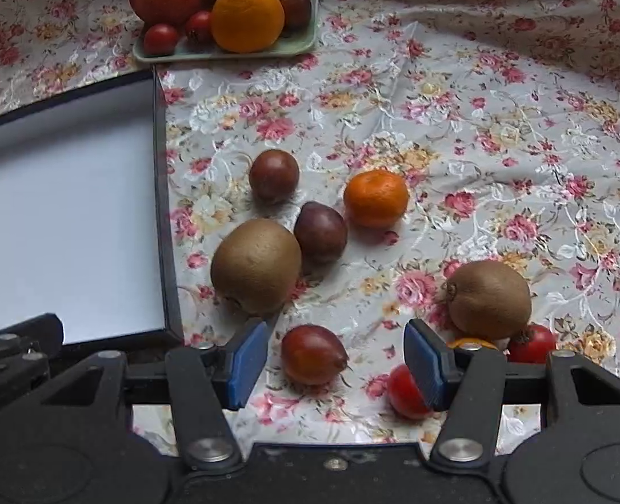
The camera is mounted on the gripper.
**Question:** Please tell me whether point 431,320 or point 136,142 is farther from the camera.
**Answer:** point 136,142

**Question:** Point 539,190 closer than 0.5 metres to the lens? True or false?
**Answer:** true

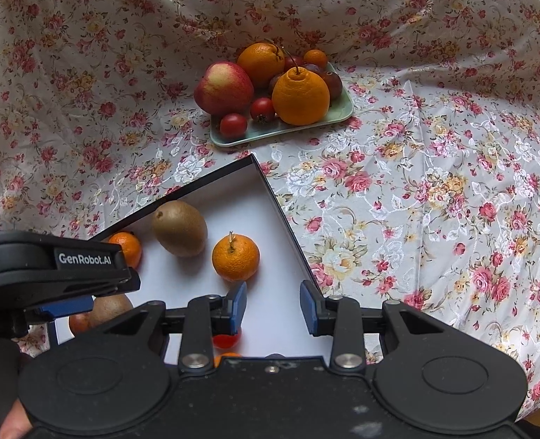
**Question:** Please tell me whether point 300,152 or point 431,281 is farther from the camera.
**Answer:** point 300,152

**Question:** Point 254,89 closer than 0.75 metres to the lens? True or false?
**Answer:** true

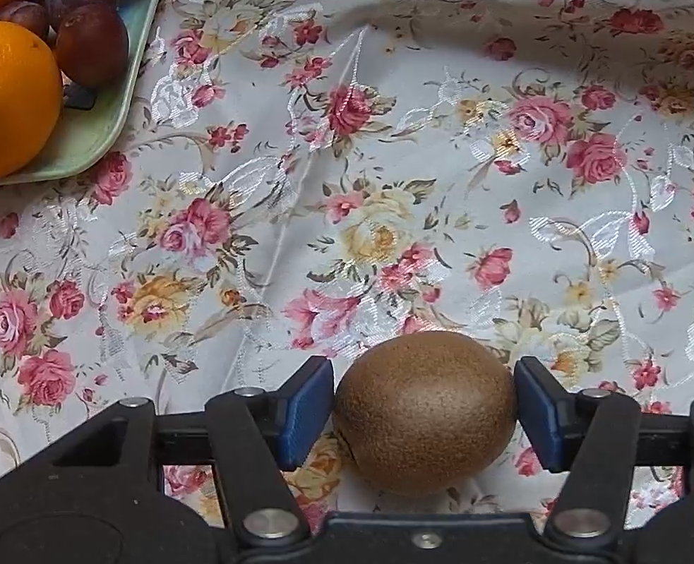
**Question:** Point 562,188 closer than 0.5 metres to the lens? True or false?
**Answer:** true

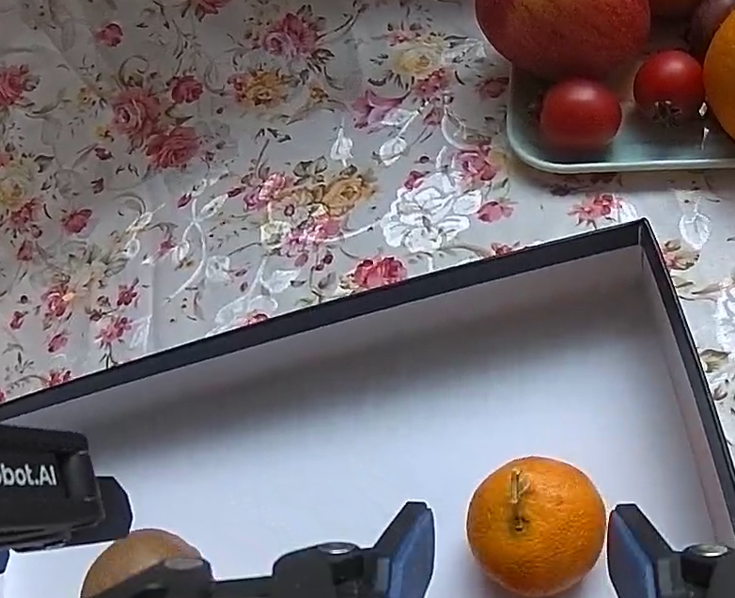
**Question:** Point 274,261 closer than 0.2 metres to the lens? True or false?
**Answer:** false

